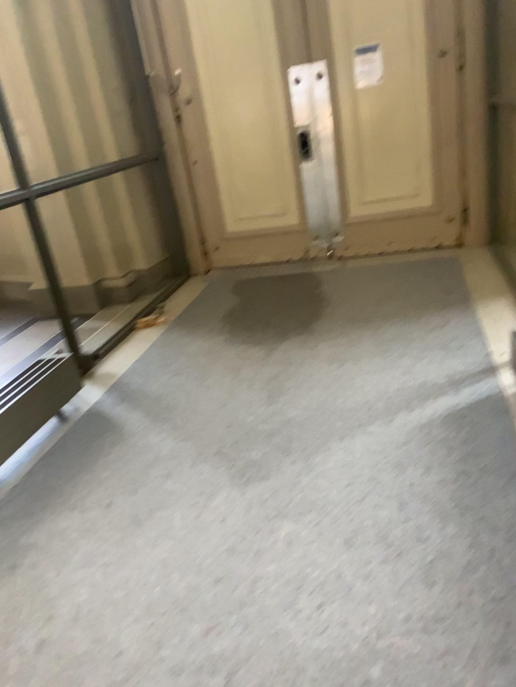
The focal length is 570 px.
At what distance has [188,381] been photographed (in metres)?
3.29

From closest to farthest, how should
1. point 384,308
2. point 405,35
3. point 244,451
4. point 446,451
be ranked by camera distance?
point 446,451, point 244,451, point 384,308, point 405,35

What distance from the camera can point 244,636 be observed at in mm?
1622

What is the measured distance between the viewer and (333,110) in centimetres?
474

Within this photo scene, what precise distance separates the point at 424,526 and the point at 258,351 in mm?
1779

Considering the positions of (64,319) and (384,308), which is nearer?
(64,319)

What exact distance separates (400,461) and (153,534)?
100cm

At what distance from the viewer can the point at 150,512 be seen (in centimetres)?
221

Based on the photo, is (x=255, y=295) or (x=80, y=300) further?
(x=80, y=300)

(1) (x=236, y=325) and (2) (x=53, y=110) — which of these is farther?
(2) (x=53, y=110)

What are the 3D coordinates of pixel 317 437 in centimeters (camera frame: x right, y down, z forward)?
(26, 43, 253)

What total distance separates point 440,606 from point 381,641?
0.68ft

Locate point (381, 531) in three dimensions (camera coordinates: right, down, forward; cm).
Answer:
(41, 64, 192)

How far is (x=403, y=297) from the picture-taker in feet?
13.0

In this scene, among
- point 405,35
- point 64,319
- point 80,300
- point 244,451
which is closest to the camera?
point 244,451

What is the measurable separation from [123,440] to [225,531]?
3.07 feet

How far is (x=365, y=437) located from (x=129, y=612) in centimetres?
119

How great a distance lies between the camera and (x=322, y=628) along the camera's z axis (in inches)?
63.3

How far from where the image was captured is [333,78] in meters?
4.64

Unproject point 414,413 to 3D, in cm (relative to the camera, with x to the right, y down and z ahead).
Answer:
(70, 33, 258)

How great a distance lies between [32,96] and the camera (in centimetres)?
420

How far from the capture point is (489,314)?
3.42 m

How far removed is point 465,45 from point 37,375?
3.88 meters
